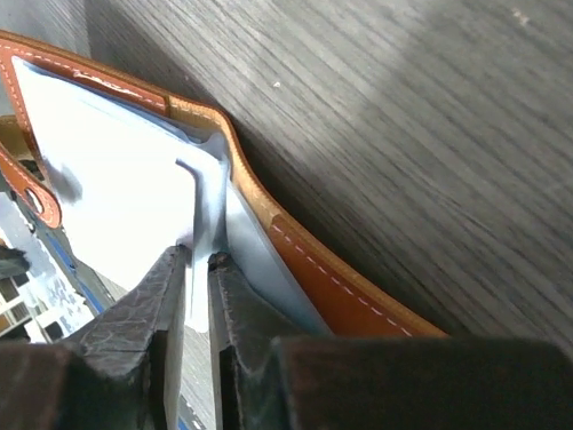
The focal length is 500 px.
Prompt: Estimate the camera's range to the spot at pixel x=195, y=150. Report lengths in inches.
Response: 4.4 in

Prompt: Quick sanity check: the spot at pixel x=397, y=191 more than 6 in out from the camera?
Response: No

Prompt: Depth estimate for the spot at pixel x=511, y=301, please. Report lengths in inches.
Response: 3.3 in

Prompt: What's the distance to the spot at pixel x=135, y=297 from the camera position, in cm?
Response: 9.9 cm

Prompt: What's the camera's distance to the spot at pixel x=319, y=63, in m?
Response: 0.086 m

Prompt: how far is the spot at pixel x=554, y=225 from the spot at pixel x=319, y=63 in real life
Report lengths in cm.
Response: 4.2 cm

